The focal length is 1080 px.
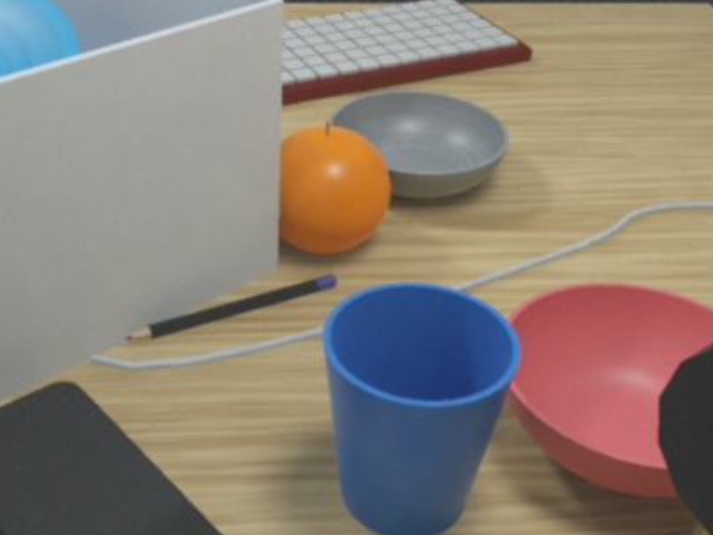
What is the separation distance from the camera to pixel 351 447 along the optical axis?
461 millimetres

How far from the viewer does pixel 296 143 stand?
2.087ft

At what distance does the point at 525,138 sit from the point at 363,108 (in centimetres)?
12.8

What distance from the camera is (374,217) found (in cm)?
64.1

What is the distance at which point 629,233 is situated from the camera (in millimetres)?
709

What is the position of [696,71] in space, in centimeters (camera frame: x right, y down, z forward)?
(28.8, -16.7, 93.1)

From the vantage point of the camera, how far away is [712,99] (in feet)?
2.907

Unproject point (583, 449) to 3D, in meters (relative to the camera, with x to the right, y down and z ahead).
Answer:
(0.098, 0.079, 0.475)

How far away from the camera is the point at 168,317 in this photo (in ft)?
1.972

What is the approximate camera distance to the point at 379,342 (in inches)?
19.60

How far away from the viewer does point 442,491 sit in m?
0.465

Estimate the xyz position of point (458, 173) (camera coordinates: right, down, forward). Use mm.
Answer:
(65, -60, 689)

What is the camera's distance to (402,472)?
453 millimetres
